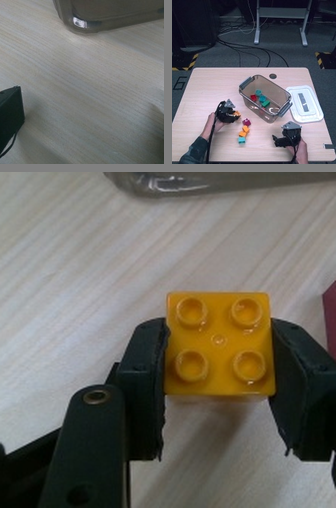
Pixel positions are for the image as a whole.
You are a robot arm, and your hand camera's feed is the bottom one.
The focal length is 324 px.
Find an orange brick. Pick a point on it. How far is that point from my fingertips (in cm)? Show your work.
Where the fingertips would meet: at (216, 351), depth ≈ 11.4 cm
Orange brick: at (219, 346), depth ≈ 9.2 cm
Forward = object depth - fingertip depth = 9.2 - 11.4 = -2.2 cm
Right of the fingertips ≈ -0.1 cm
Down from the fingertips ≈ -0.3 cm
Distance = √(forward² + right² + down²) = √((-2.2)² + (-0.1)² + (-0.3)²) = 2.2 cm
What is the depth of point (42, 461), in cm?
6.6
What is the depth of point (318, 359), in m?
0.077
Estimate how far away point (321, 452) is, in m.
0.077
